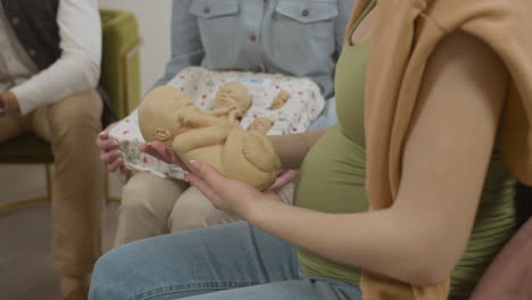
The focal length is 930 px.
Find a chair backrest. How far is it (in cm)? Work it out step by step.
Position in the image: (121, 60)
Edge pixels: (117, 10), (124, 116)
Span in the image = sqrt((124 - 117)**2 + (116 - 10)**2) = 106 px
Real span ~ 32.8 cm
Distance from the camera = focal length * real span / span in the image = 930 * 32.8 / 106 = 287.8 cm
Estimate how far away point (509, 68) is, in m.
1.33
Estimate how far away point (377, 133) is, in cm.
141.3
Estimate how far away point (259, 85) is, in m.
2.42
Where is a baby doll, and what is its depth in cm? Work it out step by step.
Position in the image: (208, 135)
Edge pixels: (141, 102), (277, 169)
Span in the image = sqrt((277 - 141)**2 + (169 - 102)**2) = 152 px
Real span ~ 27.9 cm
Distance from the camera = focal length * real span / span in the image = 930 * 27.9 / 152 = 170.7 cm
